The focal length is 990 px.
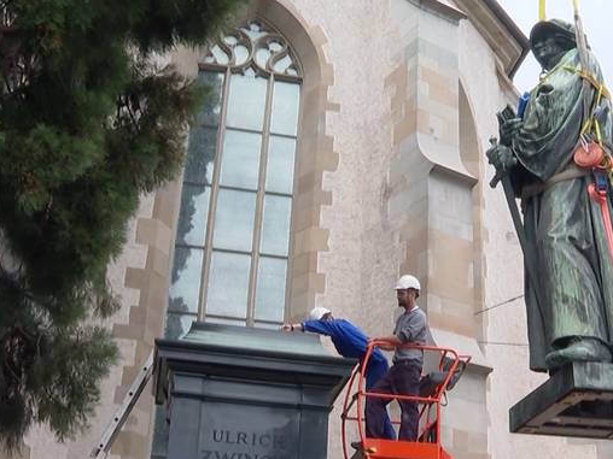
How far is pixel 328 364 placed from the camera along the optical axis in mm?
4492

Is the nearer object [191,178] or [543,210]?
[543,210]

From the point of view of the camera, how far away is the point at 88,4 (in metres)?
5.33

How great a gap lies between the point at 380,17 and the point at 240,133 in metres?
2.16

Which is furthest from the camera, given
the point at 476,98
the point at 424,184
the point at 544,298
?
the point at 476,98

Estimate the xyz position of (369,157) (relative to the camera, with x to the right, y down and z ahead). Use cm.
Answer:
(69, -79, 1072)

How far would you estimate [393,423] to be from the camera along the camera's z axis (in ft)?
20.9

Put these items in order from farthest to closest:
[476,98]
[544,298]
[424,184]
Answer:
1. [476,98]
2. [424,184]
3. [544,298]

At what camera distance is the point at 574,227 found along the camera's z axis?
4.99 m

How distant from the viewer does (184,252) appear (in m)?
10.3

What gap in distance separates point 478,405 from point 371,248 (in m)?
2.20

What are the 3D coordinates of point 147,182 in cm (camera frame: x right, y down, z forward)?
(-98, -29, 627)

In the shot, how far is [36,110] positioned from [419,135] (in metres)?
5.19

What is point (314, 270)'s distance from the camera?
10087mm

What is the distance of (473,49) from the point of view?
12.9 metres

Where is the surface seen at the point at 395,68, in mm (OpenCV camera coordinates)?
(979, -1785, 10823)

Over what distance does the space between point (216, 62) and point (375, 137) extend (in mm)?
2023

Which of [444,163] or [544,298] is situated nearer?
[544,298]

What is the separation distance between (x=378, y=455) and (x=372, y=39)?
22.8ft

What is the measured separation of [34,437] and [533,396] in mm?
4617

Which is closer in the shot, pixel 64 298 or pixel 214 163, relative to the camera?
pixel 64 298

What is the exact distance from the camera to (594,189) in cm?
506

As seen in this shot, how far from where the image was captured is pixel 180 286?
10164 mm
